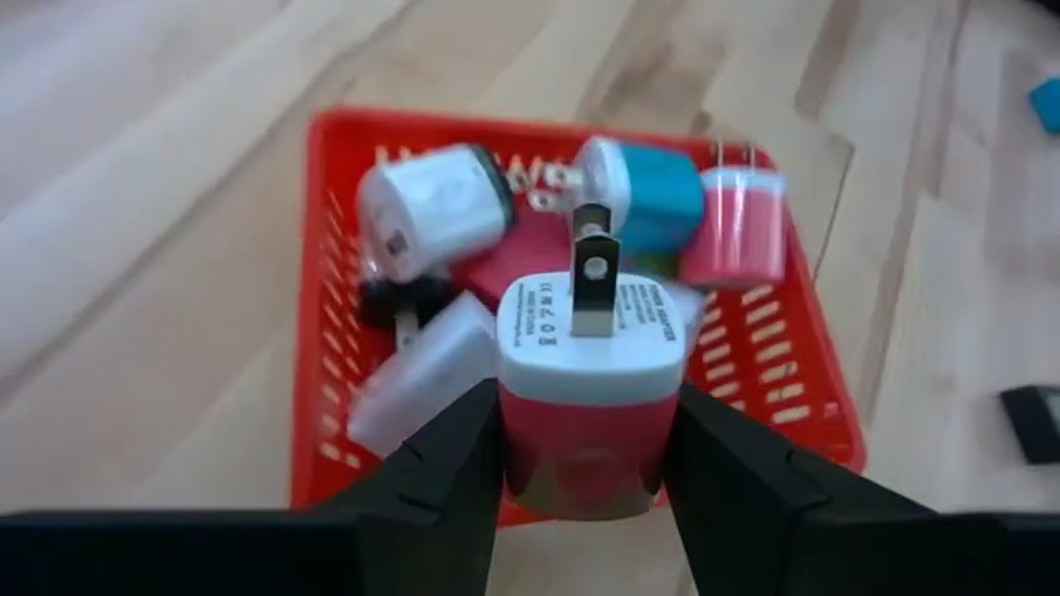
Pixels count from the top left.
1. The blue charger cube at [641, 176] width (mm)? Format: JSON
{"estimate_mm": 39}
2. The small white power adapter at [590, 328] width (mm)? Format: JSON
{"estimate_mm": 28}
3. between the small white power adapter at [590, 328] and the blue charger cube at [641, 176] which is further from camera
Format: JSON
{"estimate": "blue charger cube"}
